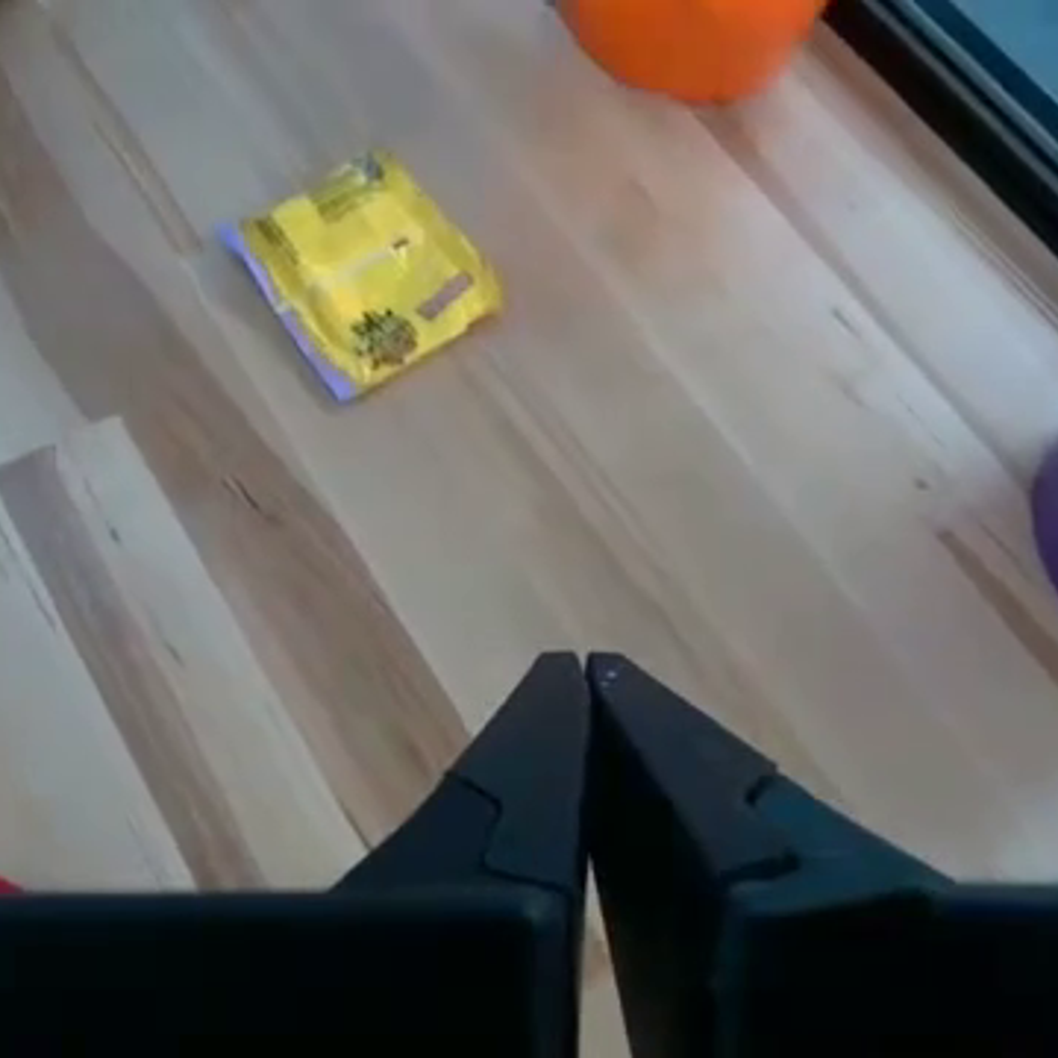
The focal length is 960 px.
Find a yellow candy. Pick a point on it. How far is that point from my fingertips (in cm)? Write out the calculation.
Where the fingertips would meet: at (596, 693), depth ≈ 10.9 cm
Yellow candy: at (360, 271), depth ≈ 34.1 cm
Ahead = object depth - fingertip depth = 34.1 - 10.9 = 23.2 cm
Right of the fingertips ≈ -6.2 cm
Down from the fingertips ≈ -11.1 cm
Distance = √(ahead² + right² + down²) = √(23.2² + (-6.2)² + (-11.1)²) = 26.5 cm
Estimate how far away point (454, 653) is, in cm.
29.9
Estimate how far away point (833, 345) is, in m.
0.367
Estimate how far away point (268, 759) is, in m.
0.280
